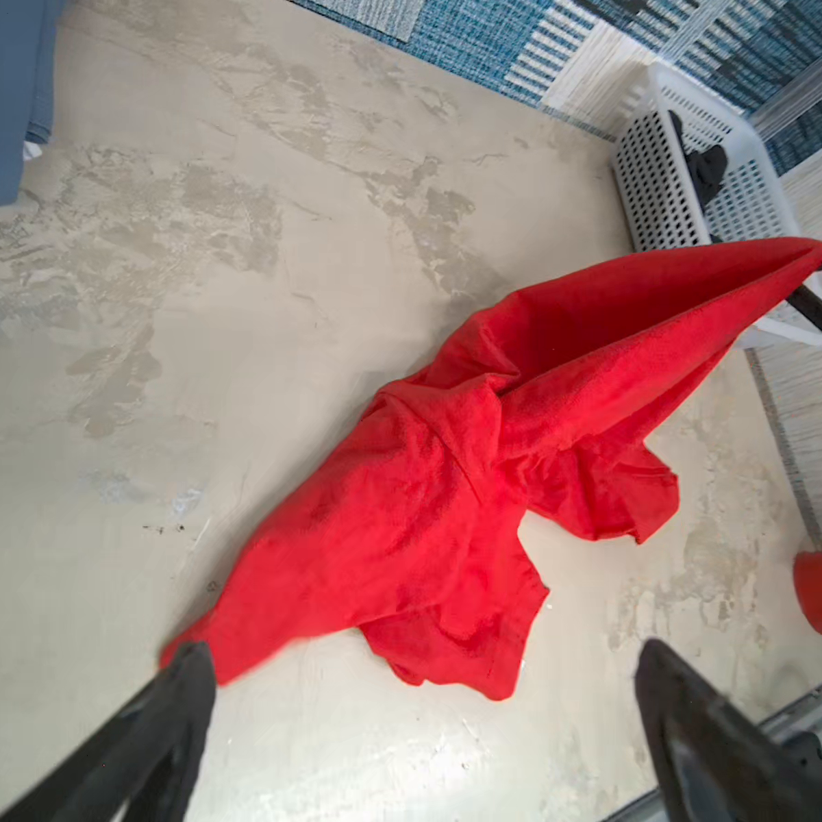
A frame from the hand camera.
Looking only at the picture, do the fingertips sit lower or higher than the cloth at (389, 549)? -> Lower.
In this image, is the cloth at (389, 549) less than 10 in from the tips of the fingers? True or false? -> True.
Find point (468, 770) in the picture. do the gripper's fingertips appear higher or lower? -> Higher.
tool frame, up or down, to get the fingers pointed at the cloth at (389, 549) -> Down.
